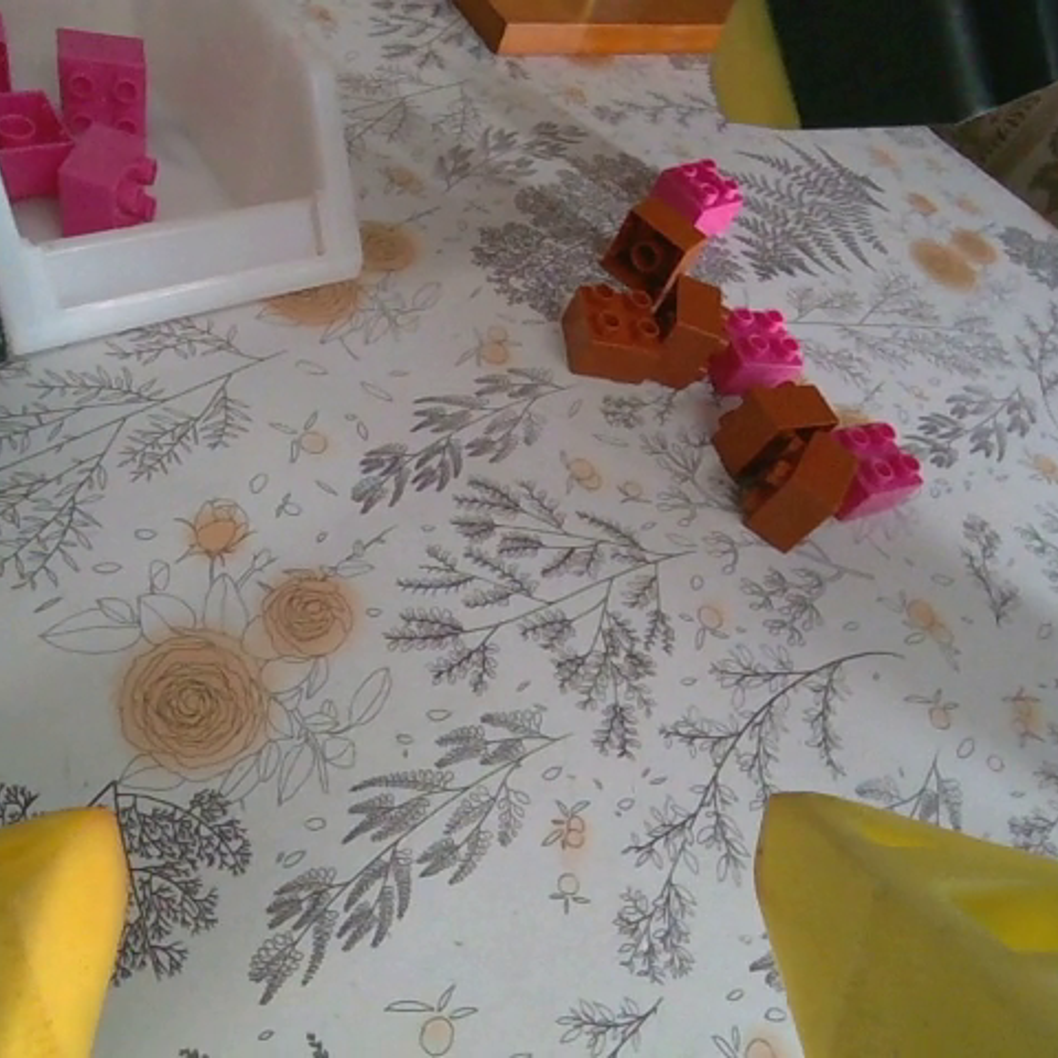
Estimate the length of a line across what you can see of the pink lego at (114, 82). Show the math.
Physical size ≈ 3.0 cm
Endpoints: (60, 82), (144, 82)
Apparent size = 144 − 60 = 84 px
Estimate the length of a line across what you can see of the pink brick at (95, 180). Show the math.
Physical size ≈ 3.2 cm
Endpoints: (60, 180), (153, 180)
Apparent size = 153 − 60 = 93 px
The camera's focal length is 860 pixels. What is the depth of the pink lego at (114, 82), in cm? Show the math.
Distance from the camera = focal length × physical size / apparent size = 860 × 3.0 / 84 = 30.7 cm
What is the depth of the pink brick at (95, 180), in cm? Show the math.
Distance from the camera = focal length × physical size / apparent size = 860 × 3.2 / 93 = 29.6 cm
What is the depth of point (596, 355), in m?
0.336
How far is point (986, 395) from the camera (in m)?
0.414
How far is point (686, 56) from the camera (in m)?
0.529
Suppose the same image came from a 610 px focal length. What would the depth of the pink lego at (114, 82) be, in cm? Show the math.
Distance from the camera = focal length × physical size / apparent size = 610 × 3.0 / 84 = 21.8 cm
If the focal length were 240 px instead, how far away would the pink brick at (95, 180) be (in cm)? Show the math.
Distance from the camera = focal length × physical size / apparent size = 240 × 3.2 / 93 = 8.3 cm
